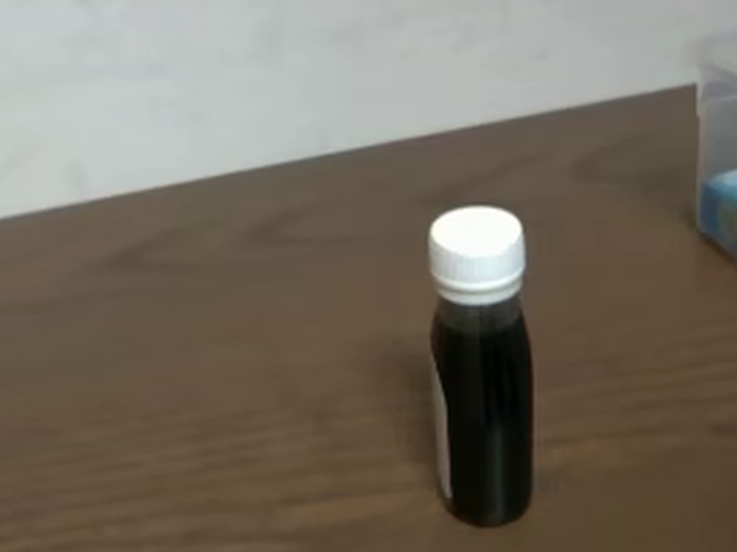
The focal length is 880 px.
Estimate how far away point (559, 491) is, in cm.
33.1
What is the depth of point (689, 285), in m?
0.430
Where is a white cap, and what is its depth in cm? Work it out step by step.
Pixel: (478, 234)
Edges: (476, 207), (476, 304)
Size in pixels = 304 − 207 = 97 px
Actual size ≈ 3.2 cm
Distance = focal length × actual size / size in pixels = 880 × 3.2 / 97 = 29.0 cm
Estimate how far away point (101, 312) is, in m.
0.486
